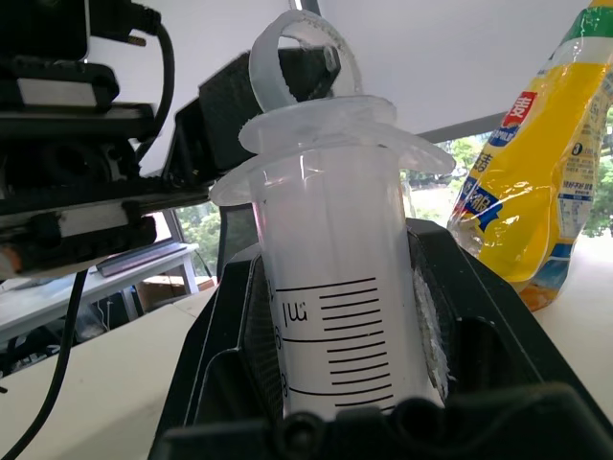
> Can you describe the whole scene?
A translucent plastic syringe with black markings is held between black gripper fingers above a pale surface. A yellow package stands to the right, and dark equipment with cables is on the left. Windows in the background show green trees outside.
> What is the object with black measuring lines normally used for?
Measuring and dispensing liquids.
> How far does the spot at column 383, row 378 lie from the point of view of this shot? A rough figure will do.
8 centimetres
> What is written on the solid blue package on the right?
The package is mostly yellow, not solid blue.
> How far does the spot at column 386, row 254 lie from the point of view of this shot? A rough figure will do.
8 centimetres
